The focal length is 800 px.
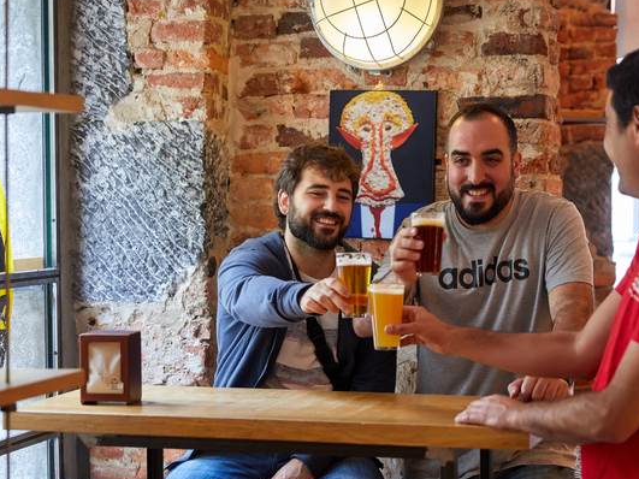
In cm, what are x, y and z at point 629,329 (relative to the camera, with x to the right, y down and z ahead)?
(58, 17, 147)

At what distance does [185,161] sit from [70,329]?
28.0 inches

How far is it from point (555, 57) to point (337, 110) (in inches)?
30.1

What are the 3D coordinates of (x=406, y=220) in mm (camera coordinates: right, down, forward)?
(271, -58, 2477)

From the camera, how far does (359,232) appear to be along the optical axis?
271 cm

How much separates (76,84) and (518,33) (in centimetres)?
151

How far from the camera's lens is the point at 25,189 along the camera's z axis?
2634mm

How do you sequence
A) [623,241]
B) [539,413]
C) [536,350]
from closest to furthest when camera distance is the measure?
[539,413], [536,350], [623,241]

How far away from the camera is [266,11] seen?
2825mm

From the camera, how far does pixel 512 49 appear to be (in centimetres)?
259

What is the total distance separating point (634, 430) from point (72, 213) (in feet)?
6.75

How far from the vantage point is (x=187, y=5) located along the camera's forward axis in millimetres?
2711

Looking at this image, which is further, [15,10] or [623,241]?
[623,241]

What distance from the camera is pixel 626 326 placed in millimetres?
1489

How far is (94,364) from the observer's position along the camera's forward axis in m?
1.85

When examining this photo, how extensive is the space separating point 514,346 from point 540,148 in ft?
2.99

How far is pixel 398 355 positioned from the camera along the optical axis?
269 centimetres

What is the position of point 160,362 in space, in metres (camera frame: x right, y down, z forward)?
(-0.54, 0.42, 2.75)

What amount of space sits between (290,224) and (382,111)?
1.93 ft

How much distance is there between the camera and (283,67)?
2814 millimetres

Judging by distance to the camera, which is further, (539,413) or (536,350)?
(536,350)

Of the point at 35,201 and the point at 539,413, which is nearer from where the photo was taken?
the point at 539,413

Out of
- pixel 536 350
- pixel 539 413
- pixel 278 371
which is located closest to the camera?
pixel 539 413
